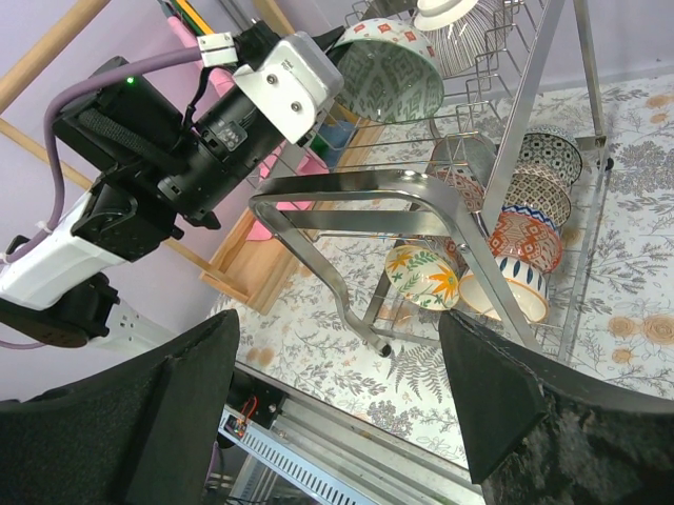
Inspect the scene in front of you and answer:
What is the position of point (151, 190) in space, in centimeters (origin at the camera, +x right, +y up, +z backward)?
(-14.5, 5.1, -31.4)

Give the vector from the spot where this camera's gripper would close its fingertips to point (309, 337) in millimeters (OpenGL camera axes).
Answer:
(-61, -135, -647)

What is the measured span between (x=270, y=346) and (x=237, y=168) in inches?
23.00

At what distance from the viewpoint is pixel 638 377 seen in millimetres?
489

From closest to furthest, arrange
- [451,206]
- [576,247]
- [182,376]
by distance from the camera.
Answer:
[182,376]
[451,206]
[576,247]

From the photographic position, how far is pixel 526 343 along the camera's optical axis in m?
0.404

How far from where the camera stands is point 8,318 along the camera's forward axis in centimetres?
45.0

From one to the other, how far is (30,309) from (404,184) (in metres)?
0.445

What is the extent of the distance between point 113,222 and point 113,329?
10.37 inches

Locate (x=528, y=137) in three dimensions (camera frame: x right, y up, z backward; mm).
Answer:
(267, 172, -584)

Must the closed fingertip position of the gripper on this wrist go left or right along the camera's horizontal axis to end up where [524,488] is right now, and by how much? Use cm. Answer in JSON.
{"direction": "right", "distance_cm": 3.7}

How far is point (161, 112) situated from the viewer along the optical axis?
0.909ft

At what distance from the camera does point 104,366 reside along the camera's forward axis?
898 mm

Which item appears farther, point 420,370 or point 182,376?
point 420,370

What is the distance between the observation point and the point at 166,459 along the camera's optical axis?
8.7 centimetres

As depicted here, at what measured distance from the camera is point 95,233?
34.3cm

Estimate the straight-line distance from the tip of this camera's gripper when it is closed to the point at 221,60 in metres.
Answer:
0.160

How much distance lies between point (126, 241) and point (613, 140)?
0.734m

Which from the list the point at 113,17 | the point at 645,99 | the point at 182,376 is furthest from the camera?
the point at 113,17

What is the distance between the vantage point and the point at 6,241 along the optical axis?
722 mm

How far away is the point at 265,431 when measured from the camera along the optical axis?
28.74 inches

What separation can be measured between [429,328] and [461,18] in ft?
1.460

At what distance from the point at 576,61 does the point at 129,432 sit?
93.4cm

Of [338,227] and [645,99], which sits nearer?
[338,227]

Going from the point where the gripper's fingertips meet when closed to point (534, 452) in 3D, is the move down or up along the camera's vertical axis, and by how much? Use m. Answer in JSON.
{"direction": "down", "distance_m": 0.017}

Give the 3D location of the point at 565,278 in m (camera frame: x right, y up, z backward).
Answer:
(0.327, -0.030, -0.597)

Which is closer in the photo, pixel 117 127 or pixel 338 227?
pixel 117 127
